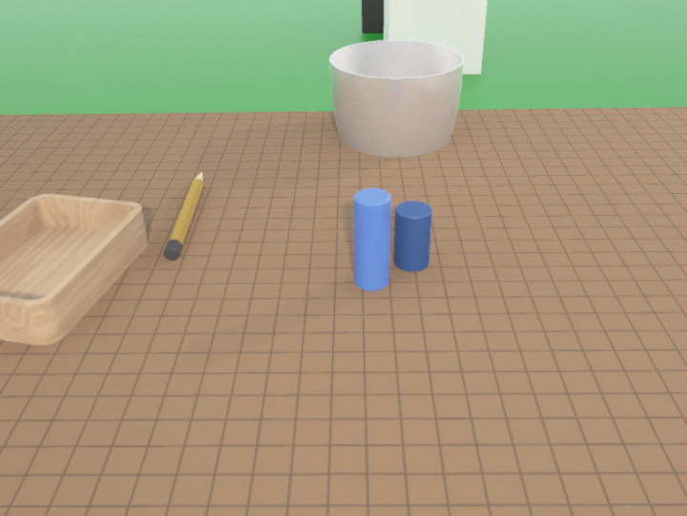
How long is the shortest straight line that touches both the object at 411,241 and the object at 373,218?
About 1.2 cm
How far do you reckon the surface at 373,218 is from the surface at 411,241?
About 4.3 cm
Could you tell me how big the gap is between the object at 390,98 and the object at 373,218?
About 17.7 cm
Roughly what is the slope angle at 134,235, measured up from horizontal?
About 90°
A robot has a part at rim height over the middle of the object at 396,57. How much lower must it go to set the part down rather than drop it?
About 6.4 cm
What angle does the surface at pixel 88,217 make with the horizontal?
About 90°
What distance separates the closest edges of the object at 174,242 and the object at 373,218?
About 11.9 cm
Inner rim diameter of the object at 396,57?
About 11.4 cm
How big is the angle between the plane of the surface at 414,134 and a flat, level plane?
About 82°
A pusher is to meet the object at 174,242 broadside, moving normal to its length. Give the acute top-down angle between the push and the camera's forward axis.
About 89°
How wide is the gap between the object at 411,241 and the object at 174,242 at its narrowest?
About 14.2 cm
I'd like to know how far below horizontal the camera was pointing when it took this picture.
About 32°
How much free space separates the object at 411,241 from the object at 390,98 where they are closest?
About 15.3 cm
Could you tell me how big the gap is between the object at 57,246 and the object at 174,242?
About 1.6 cm
